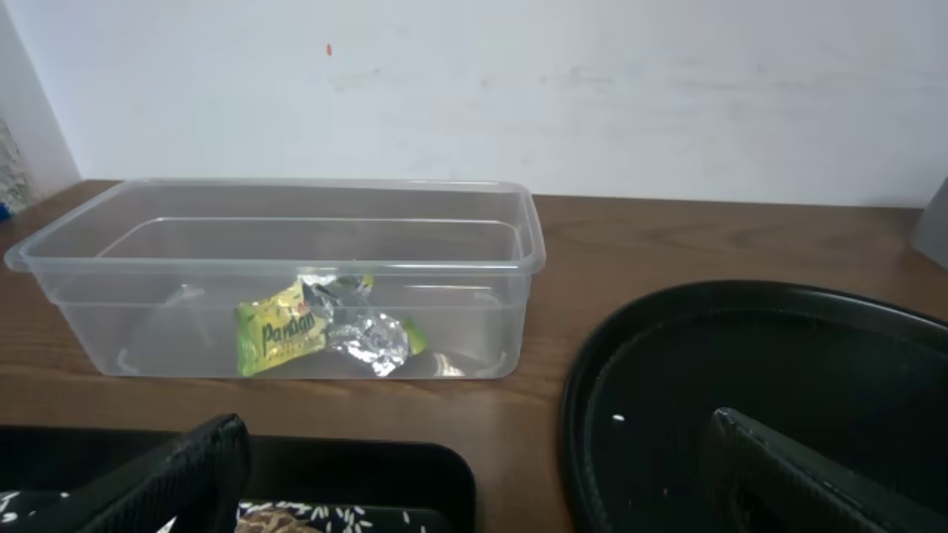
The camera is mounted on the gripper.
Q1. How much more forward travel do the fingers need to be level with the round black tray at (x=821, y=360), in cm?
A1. approx. 21.6cm

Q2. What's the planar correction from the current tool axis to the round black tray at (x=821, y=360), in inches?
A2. 10.0in to the right / 5.7in down

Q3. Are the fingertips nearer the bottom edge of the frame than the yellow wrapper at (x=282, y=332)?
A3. yes

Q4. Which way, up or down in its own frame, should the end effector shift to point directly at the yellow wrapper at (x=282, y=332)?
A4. down

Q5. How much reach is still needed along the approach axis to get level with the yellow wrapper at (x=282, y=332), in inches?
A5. approx. 7.2in

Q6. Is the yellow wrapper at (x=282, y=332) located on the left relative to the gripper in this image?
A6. yes

